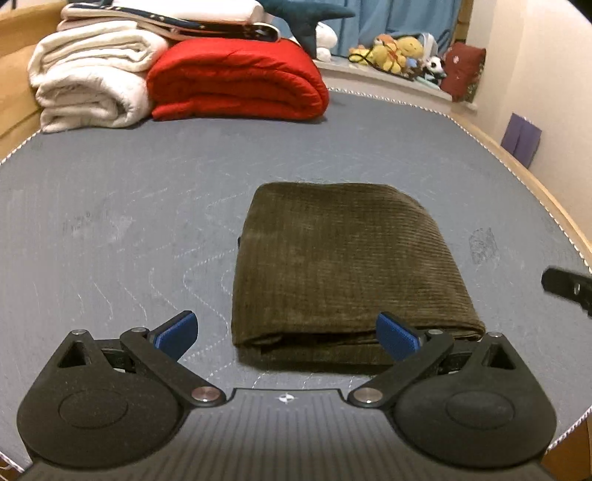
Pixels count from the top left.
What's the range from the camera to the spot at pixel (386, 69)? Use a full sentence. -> Along the camera's viewing axis, the spot at pixel (386, 69) is 128.9 centimetres out.
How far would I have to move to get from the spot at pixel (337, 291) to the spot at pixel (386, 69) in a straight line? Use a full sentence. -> Going straight from the spot at pixel (337, 291) to the spot at pixel (386, 69) covers 157.4 centimetres.
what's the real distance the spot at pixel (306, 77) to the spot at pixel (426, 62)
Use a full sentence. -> Between the spot at pixel (306, 77) and the spot at pixel (426, 62), the distance is 116.3 centimetres.
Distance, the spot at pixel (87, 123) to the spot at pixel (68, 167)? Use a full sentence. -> Between the spot at pixel (87, 123) and the spot at pixel (68, 167), the distance is 34.7 centimetres.
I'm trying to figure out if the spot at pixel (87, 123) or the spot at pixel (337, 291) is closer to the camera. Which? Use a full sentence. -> For the spot at pixel (87, 123) versus the spot at pixel (337, 291), closer to the camera is the spot at pixel (337, 291).
